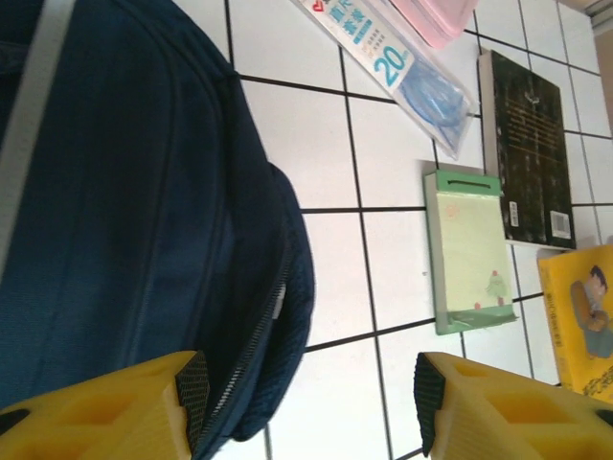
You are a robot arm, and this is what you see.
If a vertical line through the gripper splits the frame and I delete the piece holding the pale green book, is it the left or right piece that gets deleted?
=> Right.
Would nudging the pale green book a little to the right in the camera's view make the gap between the pale green book and the gripper smaller or larger?
=> Larger.
